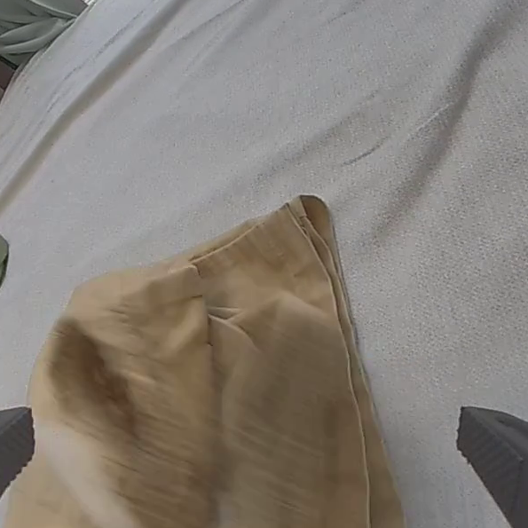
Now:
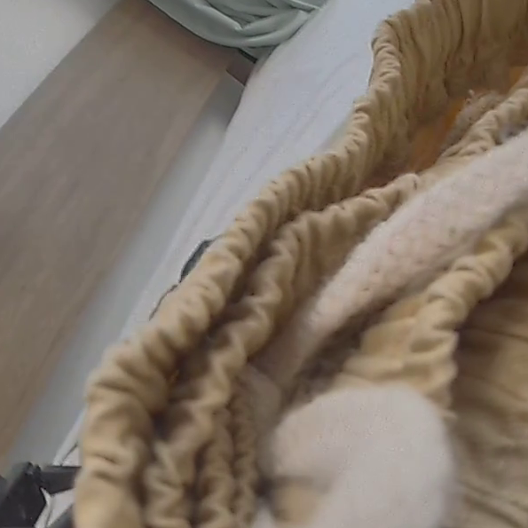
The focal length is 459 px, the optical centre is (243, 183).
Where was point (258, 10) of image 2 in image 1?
[16, 17]
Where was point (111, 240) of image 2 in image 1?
out of view
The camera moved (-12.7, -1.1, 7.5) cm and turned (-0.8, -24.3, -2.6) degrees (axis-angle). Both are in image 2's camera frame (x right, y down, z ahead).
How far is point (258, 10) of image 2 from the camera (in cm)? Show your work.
Match in image 1: (16, 17)
Lens distortion: too large to triangulate
Depth ≈ 130.6 cm
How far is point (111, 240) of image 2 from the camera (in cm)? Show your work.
Match in image 1: out of view, so can't triangulate
Depth ≈ 104.6 cm
